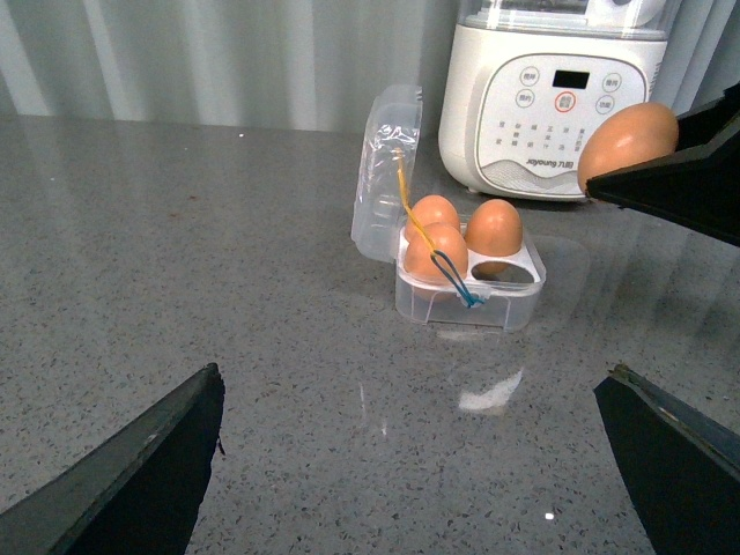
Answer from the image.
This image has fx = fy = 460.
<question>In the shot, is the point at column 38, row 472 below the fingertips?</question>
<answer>yes</answer>
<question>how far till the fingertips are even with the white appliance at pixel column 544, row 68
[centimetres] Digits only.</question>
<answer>38.1</answer>
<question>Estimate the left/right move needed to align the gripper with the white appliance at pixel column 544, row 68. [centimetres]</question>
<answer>right: 15.0</answer>
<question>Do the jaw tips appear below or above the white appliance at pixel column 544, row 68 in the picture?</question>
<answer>below</answer>
